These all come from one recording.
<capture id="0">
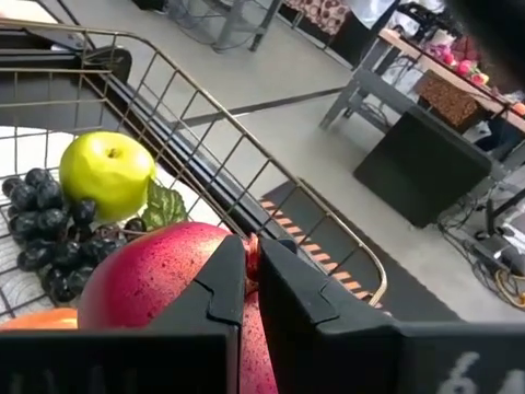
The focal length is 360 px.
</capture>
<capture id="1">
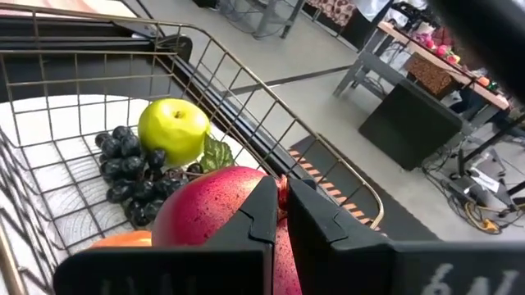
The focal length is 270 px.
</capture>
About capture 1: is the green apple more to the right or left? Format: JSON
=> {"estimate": "left"}
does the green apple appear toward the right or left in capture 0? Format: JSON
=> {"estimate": "left"}
